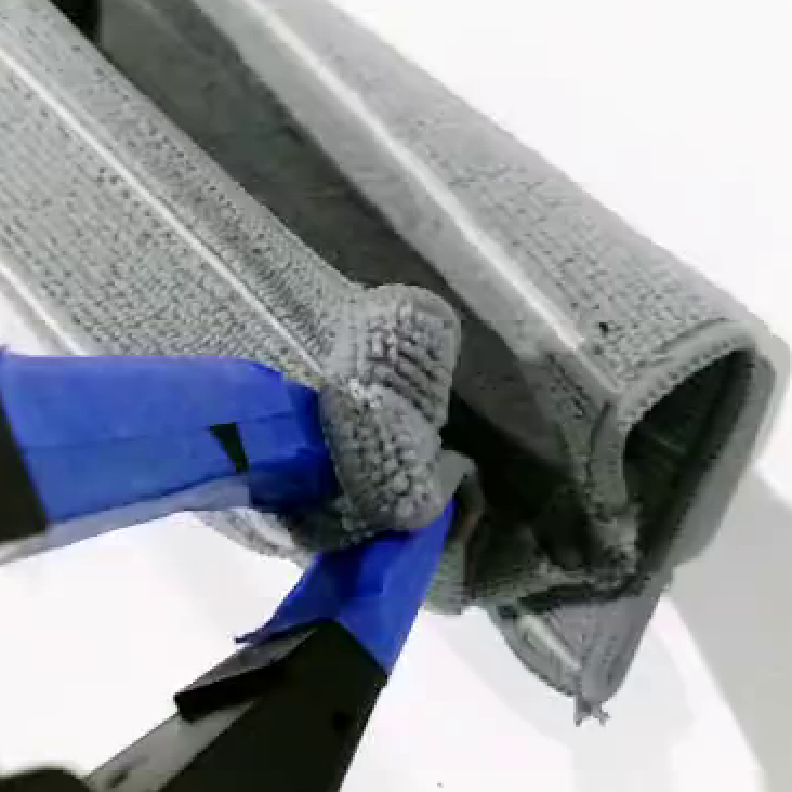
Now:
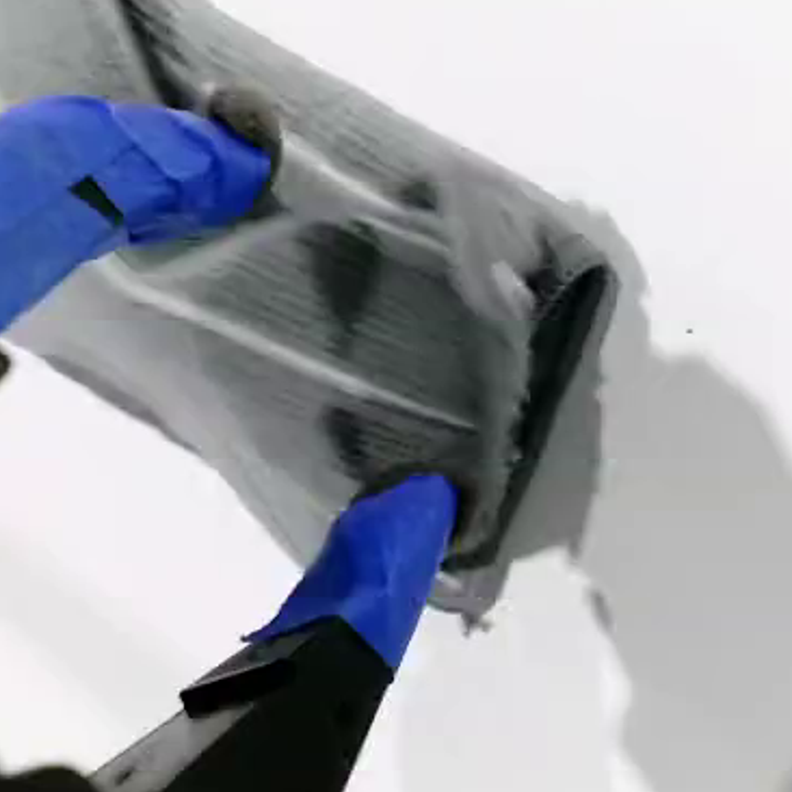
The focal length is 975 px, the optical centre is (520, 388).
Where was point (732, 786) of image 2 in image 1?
out of view
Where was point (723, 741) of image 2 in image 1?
out of view
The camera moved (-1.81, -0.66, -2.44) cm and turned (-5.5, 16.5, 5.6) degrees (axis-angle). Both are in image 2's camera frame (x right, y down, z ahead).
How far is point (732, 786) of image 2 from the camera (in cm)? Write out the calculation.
Match in image 1: out of view, so can't triangulate
Depth ≈ 19.9 cm
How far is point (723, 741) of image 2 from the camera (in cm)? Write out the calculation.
Match in image 1: out of view, so can't triangulate
Depth ≈ 19.7 cm
